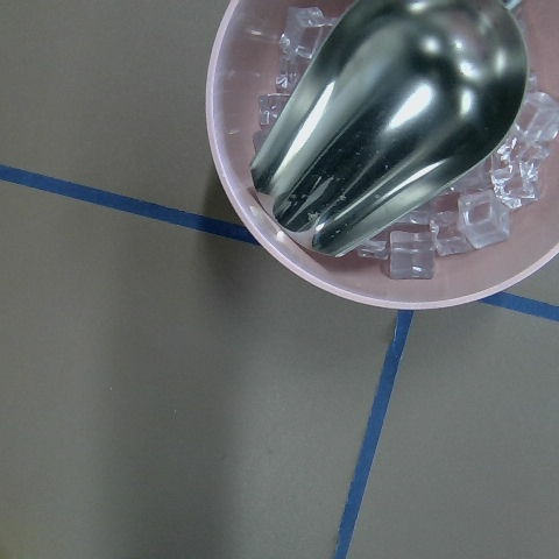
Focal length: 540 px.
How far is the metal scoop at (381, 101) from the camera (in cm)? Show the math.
Physical size ≈ 9.5 cm
Edge pixels: (330, 36), (448, 185)
Size in pixels = √((448 - 330)² + (185 - 36)²) = 190 px
Depth = focal length × physical size / size in pixels = 540 × 9.5 / 190 = 27.0 cm
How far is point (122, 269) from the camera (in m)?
0.37
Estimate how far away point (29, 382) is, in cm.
37.3
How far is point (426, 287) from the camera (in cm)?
29.0
